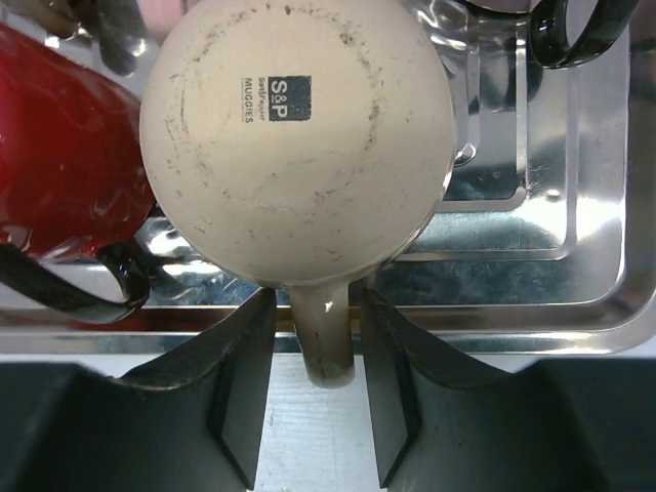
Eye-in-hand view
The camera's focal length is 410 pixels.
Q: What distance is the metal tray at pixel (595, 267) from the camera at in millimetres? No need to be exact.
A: 183 millimeters
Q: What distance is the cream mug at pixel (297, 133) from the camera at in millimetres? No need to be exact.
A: 112 millimeters
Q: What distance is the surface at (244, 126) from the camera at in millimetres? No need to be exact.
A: 112 millimeters
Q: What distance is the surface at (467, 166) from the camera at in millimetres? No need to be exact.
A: 183 millimeters
